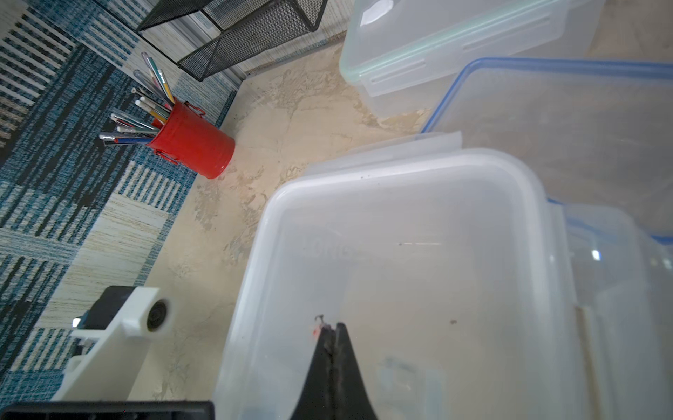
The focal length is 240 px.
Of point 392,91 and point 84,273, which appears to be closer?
point 392,91

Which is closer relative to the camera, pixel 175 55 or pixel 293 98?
pixel 293 98

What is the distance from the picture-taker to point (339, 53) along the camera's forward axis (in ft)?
1.310

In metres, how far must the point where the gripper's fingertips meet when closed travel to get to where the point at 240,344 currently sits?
0.076

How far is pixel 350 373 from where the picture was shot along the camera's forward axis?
0.229ft

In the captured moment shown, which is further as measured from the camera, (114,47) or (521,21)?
(114,47)

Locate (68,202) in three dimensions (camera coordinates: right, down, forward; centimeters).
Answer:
(-49.9, -1.0, 44.5)

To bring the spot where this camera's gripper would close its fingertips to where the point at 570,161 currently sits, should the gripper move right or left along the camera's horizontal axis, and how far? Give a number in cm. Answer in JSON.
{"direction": "right", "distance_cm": 16.9}

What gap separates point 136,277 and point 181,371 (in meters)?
0.325

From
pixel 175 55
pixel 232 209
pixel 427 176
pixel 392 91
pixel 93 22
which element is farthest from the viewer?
pixel 175 55

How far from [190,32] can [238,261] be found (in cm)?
52.1

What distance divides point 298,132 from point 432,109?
0.675 ft

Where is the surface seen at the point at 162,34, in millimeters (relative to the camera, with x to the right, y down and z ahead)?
(-376, -358, 521)

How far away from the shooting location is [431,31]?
0.183 m

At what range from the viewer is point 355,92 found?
0.332 meters

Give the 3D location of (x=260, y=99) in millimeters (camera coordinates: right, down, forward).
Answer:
(-153, -216, 503)

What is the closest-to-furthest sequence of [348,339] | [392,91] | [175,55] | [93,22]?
[348,339], [392,91], [93,22], [175,55]

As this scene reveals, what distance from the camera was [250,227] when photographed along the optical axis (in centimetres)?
35.9

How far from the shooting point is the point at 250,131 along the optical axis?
475 mm

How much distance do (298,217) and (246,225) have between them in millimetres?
238

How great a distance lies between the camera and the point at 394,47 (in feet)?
0.656

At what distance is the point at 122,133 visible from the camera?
1.239 feet

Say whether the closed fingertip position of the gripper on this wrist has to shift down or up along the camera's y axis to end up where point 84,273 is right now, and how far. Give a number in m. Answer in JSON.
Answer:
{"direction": "down", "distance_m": 0.073}

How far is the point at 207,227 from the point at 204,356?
0.649 ft

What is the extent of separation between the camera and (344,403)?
0.061 m

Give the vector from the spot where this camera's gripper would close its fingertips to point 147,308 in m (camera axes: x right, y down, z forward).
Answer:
(-0.106, 0.003, 0.038)

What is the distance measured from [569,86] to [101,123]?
70.6 cm
